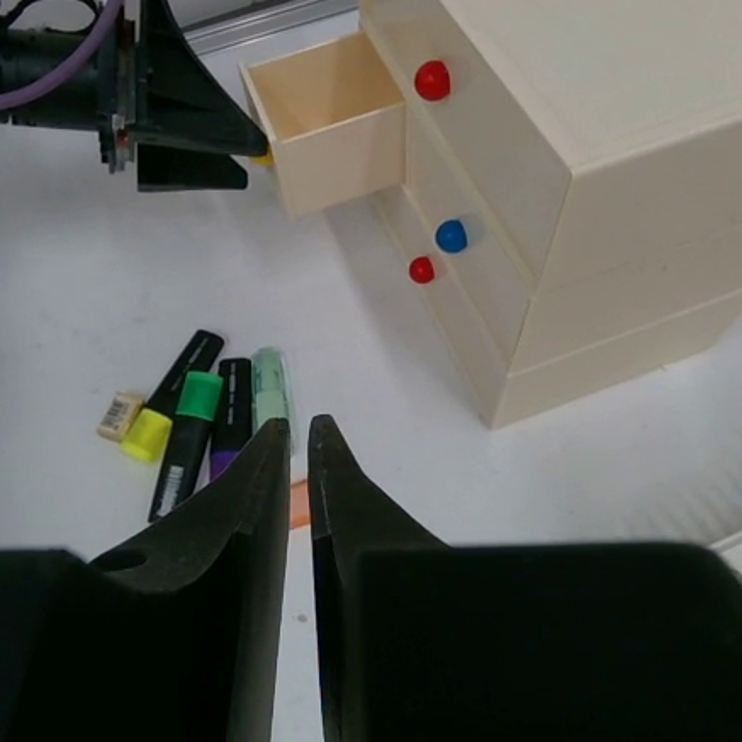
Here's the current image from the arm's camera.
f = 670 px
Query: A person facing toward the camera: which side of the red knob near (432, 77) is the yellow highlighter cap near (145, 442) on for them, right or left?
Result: right
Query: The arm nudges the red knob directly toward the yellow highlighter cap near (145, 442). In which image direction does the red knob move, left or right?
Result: left
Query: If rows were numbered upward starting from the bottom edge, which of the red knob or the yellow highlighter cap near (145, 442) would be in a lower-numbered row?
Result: the yellow highlighter cap
